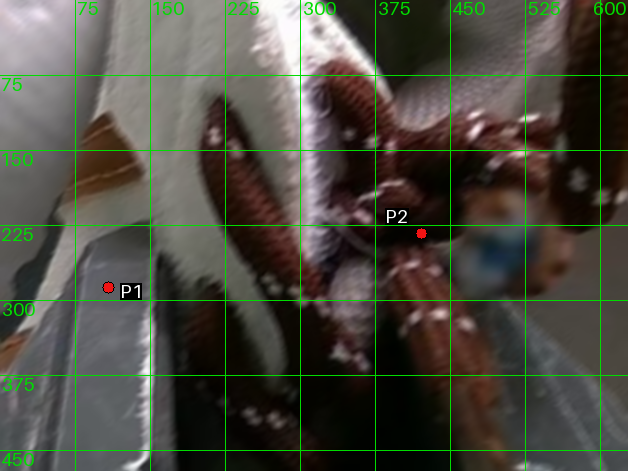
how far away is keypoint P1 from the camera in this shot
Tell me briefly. 7.5 cm from the camera.
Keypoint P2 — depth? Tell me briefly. Depth: 7.1 cm.
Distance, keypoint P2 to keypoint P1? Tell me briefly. Just about 2.6 cm.
